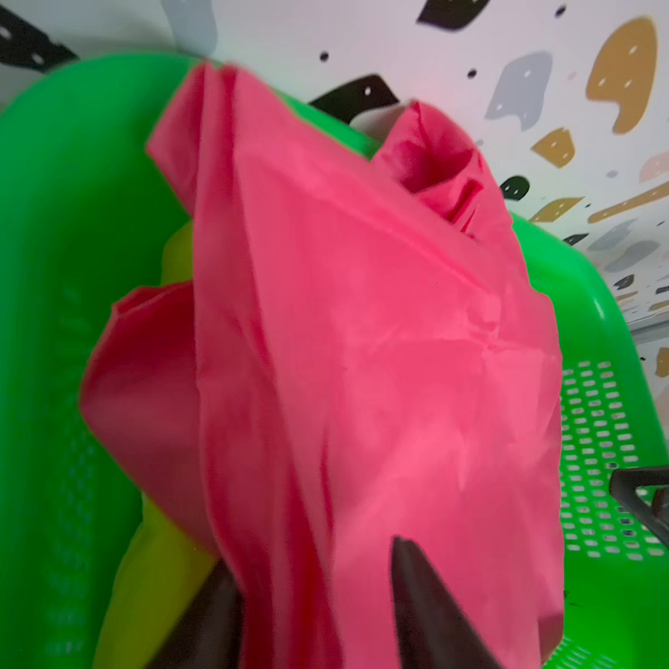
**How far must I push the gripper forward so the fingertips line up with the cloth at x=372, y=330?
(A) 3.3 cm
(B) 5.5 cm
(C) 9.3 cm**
(A) 3.3 cm

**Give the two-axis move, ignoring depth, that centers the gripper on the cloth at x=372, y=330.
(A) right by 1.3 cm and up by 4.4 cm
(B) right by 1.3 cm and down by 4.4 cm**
(A) right by 1.3 cm and up by 4.4 cm

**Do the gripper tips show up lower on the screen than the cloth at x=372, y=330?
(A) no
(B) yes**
(B) yes

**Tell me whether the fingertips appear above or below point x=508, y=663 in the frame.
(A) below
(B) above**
(B) above

